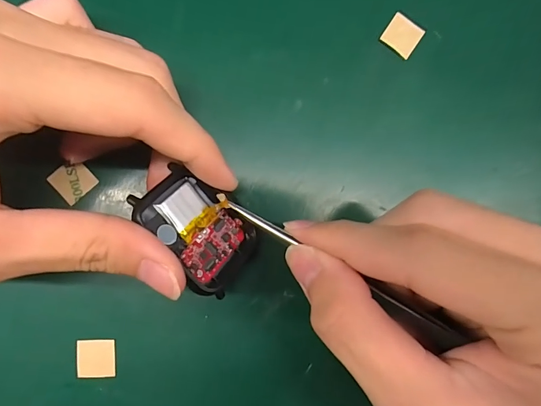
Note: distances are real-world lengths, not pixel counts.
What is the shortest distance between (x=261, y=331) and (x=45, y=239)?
3.68 inches

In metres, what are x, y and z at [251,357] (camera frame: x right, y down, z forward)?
(-0.009, 0.067, 0.156)

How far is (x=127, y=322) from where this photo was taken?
149 mm

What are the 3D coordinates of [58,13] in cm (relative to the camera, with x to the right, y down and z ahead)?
(-7.7, -6.8, 13.3)

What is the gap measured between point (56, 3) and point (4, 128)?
68mm

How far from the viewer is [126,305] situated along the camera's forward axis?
0.492 ft

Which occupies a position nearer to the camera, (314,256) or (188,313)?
(314,256)

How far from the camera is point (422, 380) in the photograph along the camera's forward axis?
106 millimetres

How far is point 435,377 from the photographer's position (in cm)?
10.7

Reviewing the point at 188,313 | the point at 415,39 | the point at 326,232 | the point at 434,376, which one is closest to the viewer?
the point at 434,376

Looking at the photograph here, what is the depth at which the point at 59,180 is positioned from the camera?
0.148 metres

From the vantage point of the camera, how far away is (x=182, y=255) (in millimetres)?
131

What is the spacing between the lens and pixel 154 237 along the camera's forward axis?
0.384 feet

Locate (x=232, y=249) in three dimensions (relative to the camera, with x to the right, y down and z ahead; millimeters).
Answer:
(-16, 19, 144)

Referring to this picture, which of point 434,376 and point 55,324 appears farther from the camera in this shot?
point 55,324

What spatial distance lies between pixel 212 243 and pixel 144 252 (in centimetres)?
3.1

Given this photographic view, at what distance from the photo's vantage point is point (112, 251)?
0.112 metres

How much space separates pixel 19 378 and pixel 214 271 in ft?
0.317

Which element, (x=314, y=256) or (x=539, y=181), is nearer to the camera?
(x=314, y=256)

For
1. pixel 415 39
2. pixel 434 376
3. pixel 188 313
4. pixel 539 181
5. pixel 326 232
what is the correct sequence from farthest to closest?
1. pixel 539 181
2. pixel 415 39
3. pixel 188 313
4. pixel 326 232
5. pixel 434 376

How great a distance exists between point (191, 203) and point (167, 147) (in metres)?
0.028

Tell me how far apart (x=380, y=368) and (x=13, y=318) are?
0.142 meters

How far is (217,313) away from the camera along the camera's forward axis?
154mm
